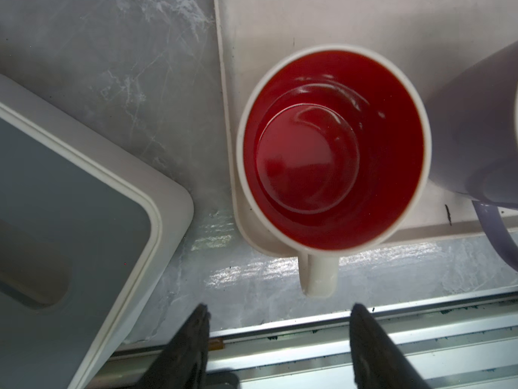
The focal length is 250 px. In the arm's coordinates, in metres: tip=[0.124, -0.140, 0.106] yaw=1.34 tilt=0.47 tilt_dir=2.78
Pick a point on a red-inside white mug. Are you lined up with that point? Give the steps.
Red-inside white mug: pixel (331, 149)
Where the gripper would land: (270, 253)
Error right in the image ≈ 0.042 m
Error up in the image ≈ 0.066 m
Image right, in the arm's axes = (cos(yaw), sin(yaw)) = (cos(1.34), sin(1.34)) = (0.229, 0.973)
Image up, in the arm's axes = (-sin(yaw), cos(yaw)) = (-0.973, 0.229)
Move = error right * image right + error up * image up = 0.042 * (0.229, 0.973) + 0.066 * (-0.973, 0.229) = (-0.055, 0.056) m
Goal = tip + move = (0.124, -0.140) + (-0.055, 0.056) = (0.069, -0.084) m
Length of the move = sqrt((-0.055)^2 + 0.056^2) = 0.078 m
Lined up (within 0.02 m)? 0.078 >= 0.02, so no
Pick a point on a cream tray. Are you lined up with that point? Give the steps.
Cream tray: pixel (319, 0)
Where the gripper would land: (270, 253)
Error right in the image ≈ 0.037 m
Error up in the image ≈ 0.170 m
Image right, in the arm's axes = (cos(yaw), sin(yaw)) = (cos(1.34), sin(1.34)) = (0.229, 0.973)
Image up, in the arm's axes = (-sin(yaw), cos(yaw)) = (-0.973, 0.229)
Move = error right * image right + error up * image up = 0.037 * (0.229, 0.973) + 0.170 * (-0.973, 0.229) = (-0.157, 0.075) m
Goal = tip + move = (0.124, -0.140) + (-0.157, 0.075) = (-0.033, -0.065) m
Length of the move = sqrt((-0.157)^2 + 0.075^2) = 0.174 m
Lined up (within 0.02 m)? 0.174 >= 0.02, so no
